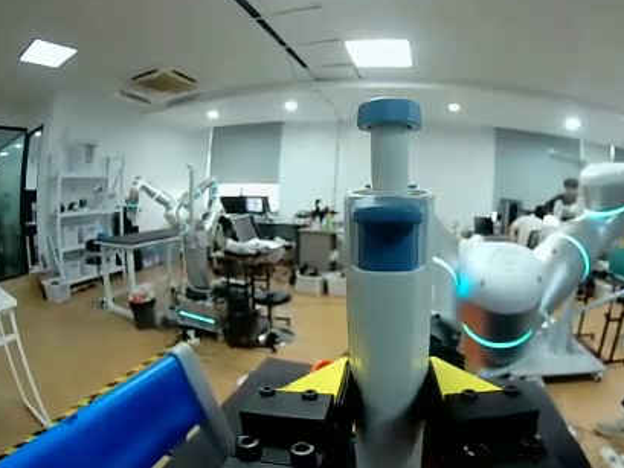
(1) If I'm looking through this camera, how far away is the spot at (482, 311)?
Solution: The camera is 31.3 centimeters from the spot at (482, 311).
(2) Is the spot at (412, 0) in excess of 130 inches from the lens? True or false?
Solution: False.
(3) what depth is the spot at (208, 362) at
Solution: That's 216.2 centimeters.
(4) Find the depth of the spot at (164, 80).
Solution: Around 340.0 centimeters.
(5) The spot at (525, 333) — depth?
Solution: Depth: 31.7 centimeters.
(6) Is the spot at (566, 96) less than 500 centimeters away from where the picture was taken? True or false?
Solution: True.
